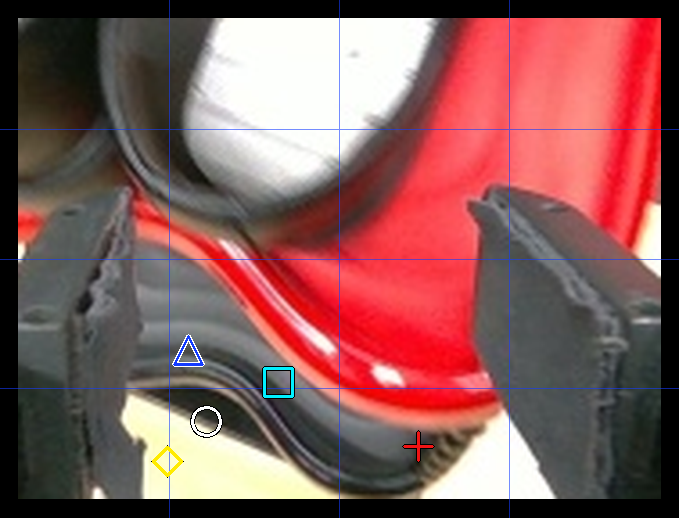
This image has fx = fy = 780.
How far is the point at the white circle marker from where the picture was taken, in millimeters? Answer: 539 millimeters
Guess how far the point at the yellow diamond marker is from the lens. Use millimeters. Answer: 534 millimeters
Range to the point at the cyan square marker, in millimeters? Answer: 450 millimeters
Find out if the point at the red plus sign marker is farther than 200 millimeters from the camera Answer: yes
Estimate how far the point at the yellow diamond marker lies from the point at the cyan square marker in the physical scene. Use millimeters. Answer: 136 millimeters
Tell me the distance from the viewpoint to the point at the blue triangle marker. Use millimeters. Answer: 449 millimeters
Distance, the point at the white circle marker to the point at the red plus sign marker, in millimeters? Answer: 163 millimeters
